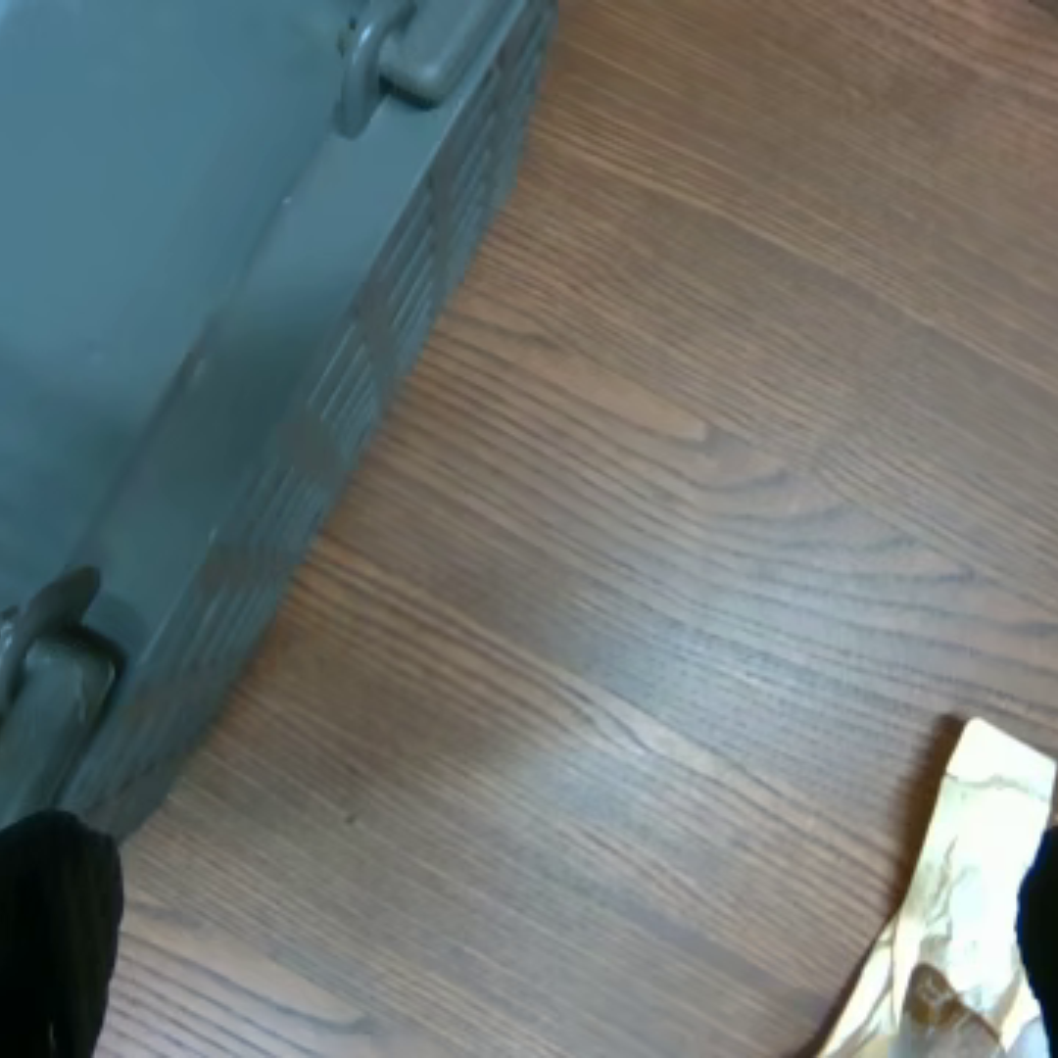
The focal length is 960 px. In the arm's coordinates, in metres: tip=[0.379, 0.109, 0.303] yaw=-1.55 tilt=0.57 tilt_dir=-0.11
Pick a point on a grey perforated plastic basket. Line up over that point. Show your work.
Grey perforated plastic basket: pixel (45, 245)
Spot straight below the gripper: (501, 690)
Gap right in the picture ≈ -0.195 m
Gap up in the picture ≈ 0.185 m
Picture right, in the arm's axes = (cos(yaw), sin(yaw)) = (cos(-1.55), sin(-1.55)) = (0.021, -1.000)
Picture up, in the arm's axes = (-sin(yaw), cos(yaw)) = (1.000, 0.021)
Move = gap right * picture right + gap up * picture up = -0.195 * (0.021, -1.000) + 0.185 * (1.000, 0.021) = (0.181, 0.199) m
New position = tip + move = (0.379, 0.109) + (0.181, 0.199) = (0.560, 0.308) m
Distance to move = sqrt(0.181^2 + 0.199^2) = 0.269 m
Already lined up (within 0.02 m)? 0.269 >= 0.02, so no
